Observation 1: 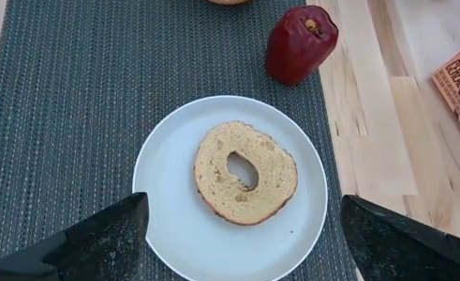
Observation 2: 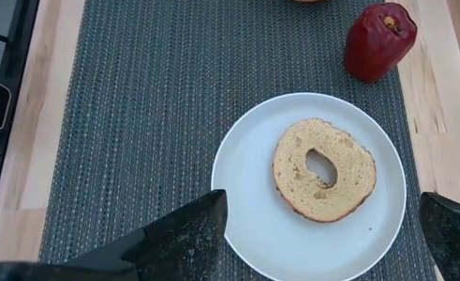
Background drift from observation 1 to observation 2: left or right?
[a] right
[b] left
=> a
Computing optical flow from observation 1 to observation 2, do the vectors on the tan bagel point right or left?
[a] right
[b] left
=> a
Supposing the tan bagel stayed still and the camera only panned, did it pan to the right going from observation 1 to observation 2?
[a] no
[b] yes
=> a
